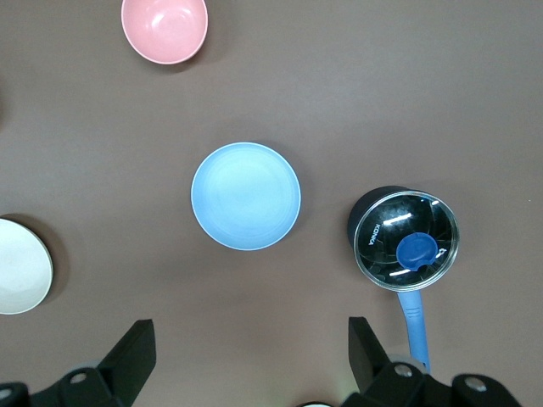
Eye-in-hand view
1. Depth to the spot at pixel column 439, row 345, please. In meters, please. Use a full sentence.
Relative to the camera, the spot at pixel column 439, row 345 sits at a depth of 0.661 m.
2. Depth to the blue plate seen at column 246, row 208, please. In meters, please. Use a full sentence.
Relative to the camera, the blue plate seen at column 246, row 208 sits at a depth of 0.619 m.
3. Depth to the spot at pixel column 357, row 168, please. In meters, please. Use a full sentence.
Relative to the camera, the spot at pixel column 357, row 168 sits at a depth of 0.594 m.
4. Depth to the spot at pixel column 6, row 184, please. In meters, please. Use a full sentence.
Relative to the camera, the spot at pixel column 6, row 184 sits at a depth of 0.622 m.
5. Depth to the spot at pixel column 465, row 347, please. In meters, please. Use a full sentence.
Relative to the camera, the spot at pixel column 465, row 347 sits at a depth of 0.660 m.
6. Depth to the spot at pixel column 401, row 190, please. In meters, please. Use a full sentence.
Relative to the camera, the spot at pixel column 401, row 190 sits at a depth of 0.532 m.
